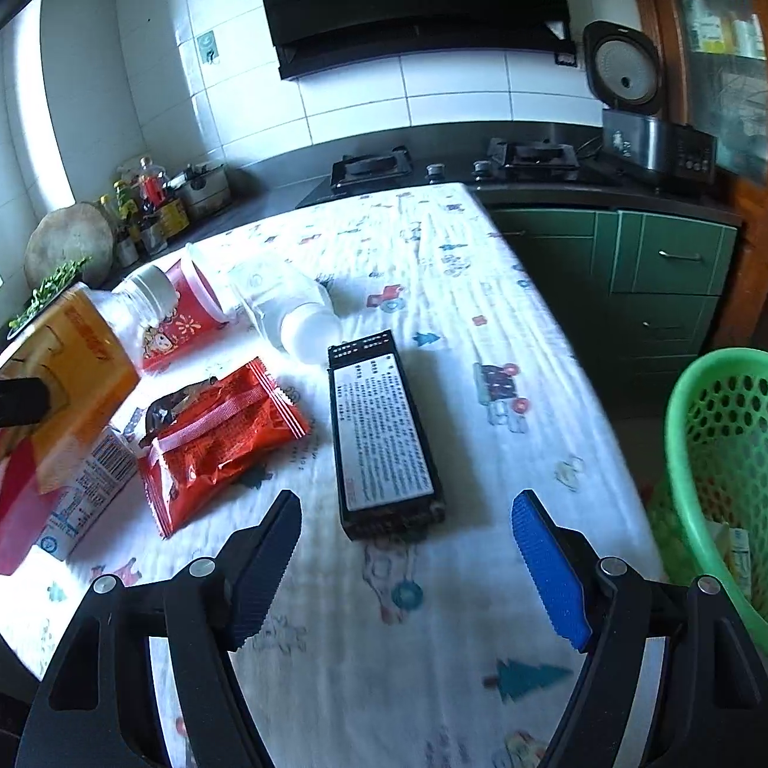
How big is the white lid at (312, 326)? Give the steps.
Real size ≈ 3.8 cm
Edges: (295, 358), (324, 306)
Size in pixels = √((324 − 295)² + (358 − 306)²) = 60 px
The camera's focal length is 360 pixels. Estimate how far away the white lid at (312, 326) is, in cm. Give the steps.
Depth = focal length × real size / size in pixels = 360 × 3.8 / 60 = 22.8 cm
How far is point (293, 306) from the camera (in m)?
0.235
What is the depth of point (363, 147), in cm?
94.6
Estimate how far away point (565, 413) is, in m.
0.183
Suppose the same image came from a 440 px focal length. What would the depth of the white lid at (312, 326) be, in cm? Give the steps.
Depth = focal length × real size / size in pixels = 440 × 3.8 / 60 = 27.9 cm
